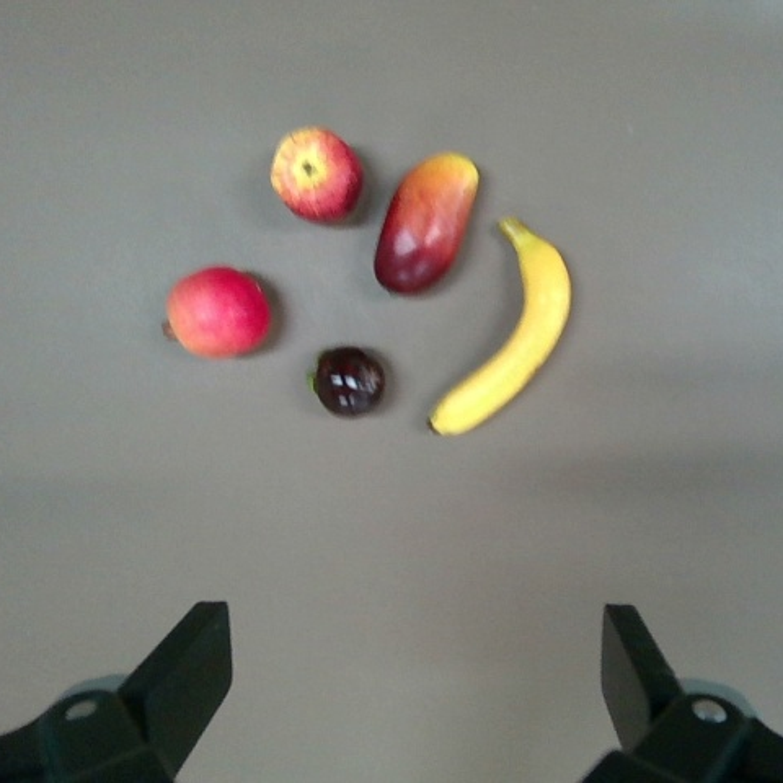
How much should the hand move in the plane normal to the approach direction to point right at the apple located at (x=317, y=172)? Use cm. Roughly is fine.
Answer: left by 10 and up by 21
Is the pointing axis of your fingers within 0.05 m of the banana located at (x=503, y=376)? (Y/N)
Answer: N
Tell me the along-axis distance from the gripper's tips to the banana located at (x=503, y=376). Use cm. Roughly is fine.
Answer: 36
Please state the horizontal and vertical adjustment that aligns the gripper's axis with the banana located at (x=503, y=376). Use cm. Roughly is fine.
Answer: right by 5 and up by 5
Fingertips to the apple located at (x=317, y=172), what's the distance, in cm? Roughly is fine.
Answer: 41
